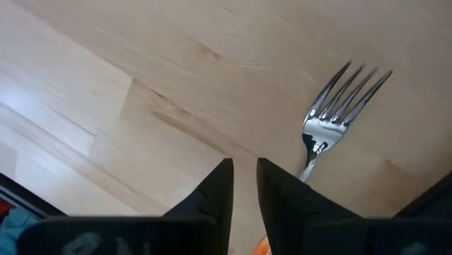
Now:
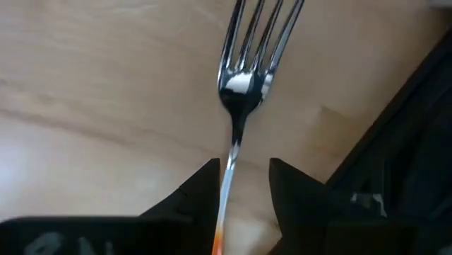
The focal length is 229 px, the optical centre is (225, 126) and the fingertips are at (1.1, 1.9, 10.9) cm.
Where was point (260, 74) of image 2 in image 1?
[338, 125]
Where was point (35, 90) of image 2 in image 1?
[181, 105]
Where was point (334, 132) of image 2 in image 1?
[393, 184]
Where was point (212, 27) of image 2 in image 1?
[309, 86]
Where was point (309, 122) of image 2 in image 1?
[372, 170]
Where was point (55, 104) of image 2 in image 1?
[189, 116]
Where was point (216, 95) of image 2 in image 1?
[299, 132]
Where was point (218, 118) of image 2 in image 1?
[297, 150]
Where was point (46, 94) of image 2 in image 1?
[186, 109]
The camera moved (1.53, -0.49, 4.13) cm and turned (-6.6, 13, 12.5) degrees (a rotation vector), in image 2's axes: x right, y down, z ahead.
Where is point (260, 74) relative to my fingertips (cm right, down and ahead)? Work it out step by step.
In image 1: (338, 125)
Lens distortion: small
Without the rotation = (338, 125) rotated by (6.6, -13, -12.5) degrees = (275, 82)
Disparity in x = 275 - 260 = 15 px
Pixels from centre = 275 - 225 = 50 px
Depth = (focal length · move right - pixels from centre · move ahead) / disparity = (229 · 1.53 - 50 · 4.13) / 15 = (350.37 - 206.5) / 15 = 143.87 / 15 = 9.6 cm
Right of the camera = (x - centre x) · depth / focal length = (260 - 225) · 9.6 / 229 = 1.5 cm
Down from the camera = (y - centre y) · depth / focal length = (74 - 126) · 9.6 / 229 = -2.2 cm
Offset = (right, down, depth) - fingertips = (1.5, -2.2, 9.6) - (1.1, 1.9, 10.9) = (0.4, -4.1, -1.3) cm
Between the fingers? no
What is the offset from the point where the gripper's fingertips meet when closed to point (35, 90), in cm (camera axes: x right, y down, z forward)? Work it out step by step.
In image 1: (181, 105)
Lens distortion: small
Without the rotation = (181, 105) rotated by (6.6, -13, -12.5) degrees = (116, 93)
Disparity in x = 116 - 35 = 81 px
Pixels from centre = 116 - 225 = -109 px
Depth = (focal length · move right - pixels from centre · move ahead) / disparity = (229 · 1.53 - (-109) · 4.13) / 81 = (350.37 - (-450.17)) / 81 = 800.54 / 81 = 9.9 cm
Right of the camera = (x - centre x) · depth / focal length = (35 - 225) · 9.9 / 229 = -8.2 cm
Down from the camera = (y - centre y) · depth / focal length = (90 - 126) · 9.9 / 229 = -1.6 cm
Offset = (right, down, depth) - fingertips = (-8.2, -1.6, 9.9) - (1.1, 1.9, 10.9) = (-9.3, -3.5, -1.0) cm
Between the fingers? no
